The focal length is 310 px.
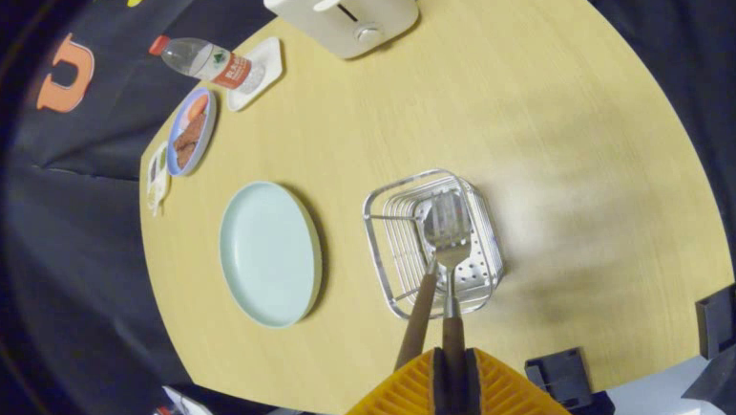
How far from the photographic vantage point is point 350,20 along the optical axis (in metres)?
0.28

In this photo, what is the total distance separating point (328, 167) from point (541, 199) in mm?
242

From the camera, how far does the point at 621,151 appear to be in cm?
20.6

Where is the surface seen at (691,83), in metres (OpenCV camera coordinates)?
(0.369, -0.193, 0.180)

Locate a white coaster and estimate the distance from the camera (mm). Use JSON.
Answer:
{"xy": [261, 70], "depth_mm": 464}

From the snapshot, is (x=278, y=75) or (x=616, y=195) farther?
(x=278, y=75)

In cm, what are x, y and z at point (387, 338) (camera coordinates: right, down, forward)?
(1.3, 16.1, 30.6)

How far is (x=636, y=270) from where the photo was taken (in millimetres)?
187

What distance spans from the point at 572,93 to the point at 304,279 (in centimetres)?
38.3

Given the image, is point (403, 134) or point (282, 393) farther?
point (282, 393)

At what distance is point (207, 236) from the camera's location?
506 millimetres

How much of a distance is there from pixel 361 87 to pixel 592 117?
0.883ft

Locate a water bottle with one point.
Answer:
(203, 60)

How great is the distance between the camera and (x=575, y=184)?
0.23 metres

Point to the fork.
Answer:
[449, 225]

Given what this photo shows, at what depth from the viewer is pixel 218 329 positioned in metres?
0.49

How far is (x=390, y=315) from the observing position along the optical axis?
0.31 meters

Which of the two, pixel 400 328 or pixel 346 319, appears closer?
pixel 400 328

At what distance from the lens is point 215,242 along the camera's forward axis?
1.607 feet

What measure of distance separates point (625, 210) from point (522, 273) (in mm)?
118
